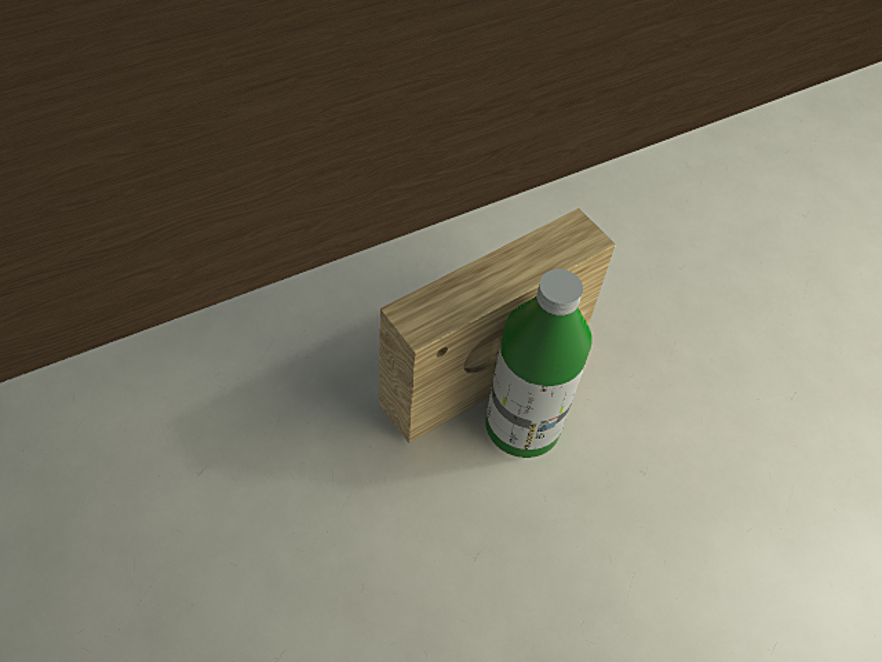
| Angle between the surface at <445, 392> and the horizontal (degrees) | 90° |
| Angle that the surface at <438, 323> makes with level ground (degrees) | 0° |
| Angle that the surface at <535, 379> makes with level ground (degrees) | 90° |
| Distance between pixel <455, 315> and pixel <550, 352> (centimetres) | 7.6 centimetres |
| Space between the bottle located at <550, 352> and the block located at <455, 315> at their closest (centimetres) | 0.4 centimetres |
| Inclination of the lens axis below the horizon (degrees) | 55° |
